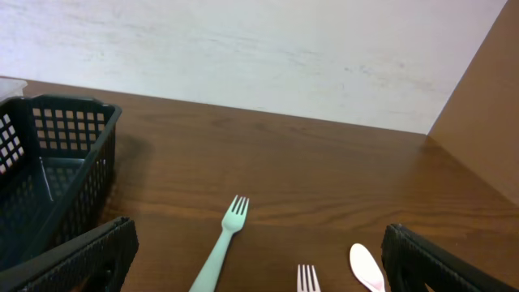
From the camera's view, to reach the black basket at (57, 128), which way must the fork at (208, 270) travel horizontally? Left
For the black basket at (57, 128) to reach the fork at (208, 270), which vertical direction in the image does it need to move? Down
